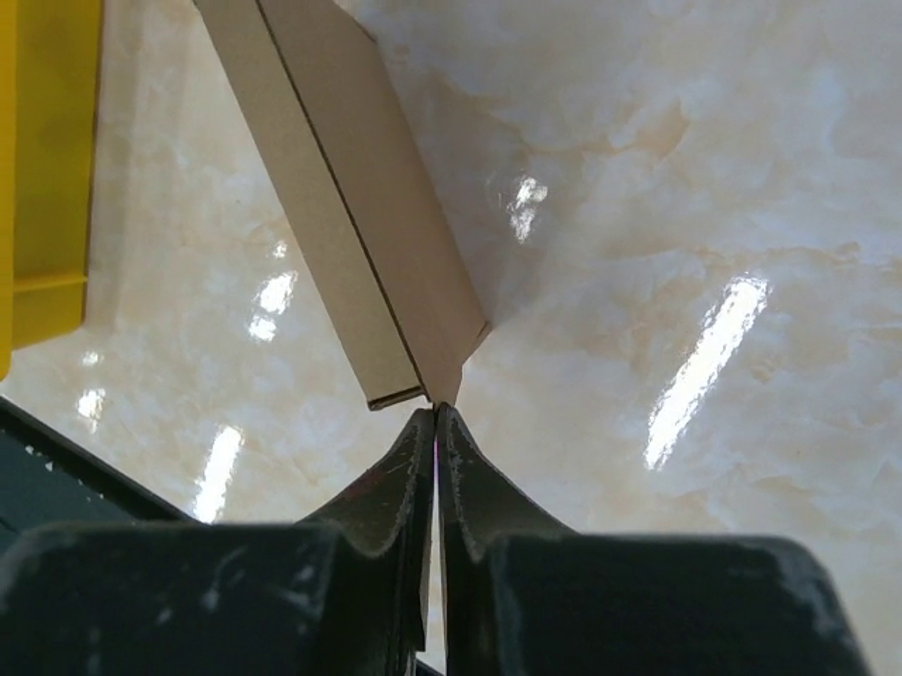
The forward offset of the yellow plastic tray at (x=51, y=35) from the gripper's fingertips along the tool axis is seven inches.
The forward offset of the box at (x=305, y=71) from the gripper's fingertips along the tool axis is three inches.
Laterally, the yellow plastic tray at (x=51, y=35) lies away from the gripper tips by six inches left.
